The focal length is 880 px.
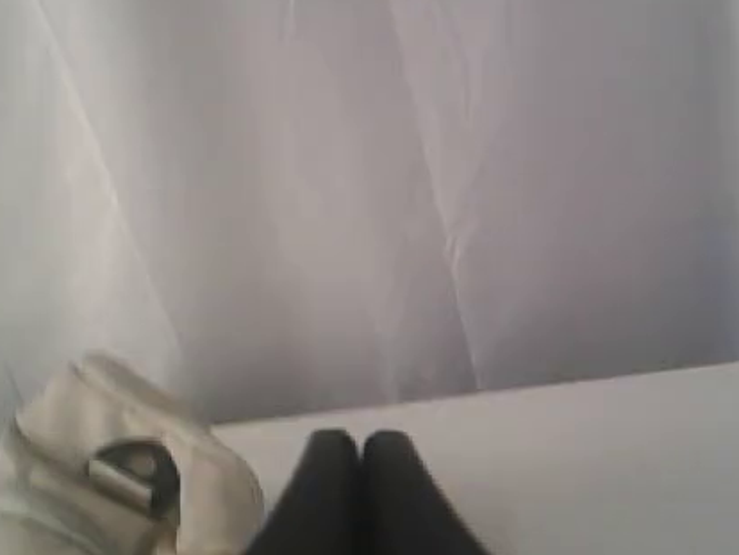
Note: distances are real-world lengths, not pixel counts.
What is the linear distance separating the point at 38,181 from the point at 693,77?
0.482m

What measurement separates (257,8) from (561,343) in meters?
0.357

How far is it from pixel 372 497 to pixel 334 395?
0.665m

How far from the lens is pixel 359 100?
62.0 cm

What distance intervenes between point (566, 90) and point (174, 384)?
0.404 metres

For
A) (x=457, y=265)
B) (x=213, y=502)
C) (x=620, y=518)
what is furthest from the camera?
(x=457, y=265)

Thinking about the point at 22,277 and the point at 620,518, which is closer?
the point at 620,518

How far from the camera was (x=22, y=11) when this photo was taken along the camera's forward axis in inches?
23.42

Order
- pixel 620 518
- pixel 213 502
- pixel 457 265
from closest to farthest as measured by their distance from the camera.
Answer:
pixel 213 502 → pixel 620 518 → pixel 457 265

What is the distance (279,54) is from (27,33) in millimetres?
175

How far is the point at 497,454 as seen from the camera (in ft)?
2.101

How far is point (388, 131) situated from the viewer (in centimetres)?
63.2

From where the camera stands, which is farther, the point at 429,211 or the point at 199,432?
the point at 429,211

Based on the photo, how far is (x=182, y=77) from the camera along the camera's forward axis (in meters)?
0.613

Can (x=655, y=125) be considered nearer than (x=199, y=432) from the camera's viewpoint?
No

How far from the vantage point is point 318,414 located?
0.718m

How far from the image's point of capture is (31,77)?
62.0 cm

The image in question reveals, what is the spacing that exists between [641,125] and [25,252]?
0.480 m

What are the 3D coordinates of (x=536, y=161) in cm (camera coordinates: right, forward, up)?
(12.2, 64.6, 8.5)

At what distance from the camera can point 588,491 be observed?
59.5 cm

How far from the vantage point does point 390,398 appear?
0.758 metres

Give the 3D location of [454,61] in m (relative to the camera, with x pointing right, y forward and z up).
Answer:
(0.058, 0.606, 0.149)

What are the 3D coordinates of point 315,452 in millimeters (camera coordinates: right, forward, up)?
(-7, 109, -22)
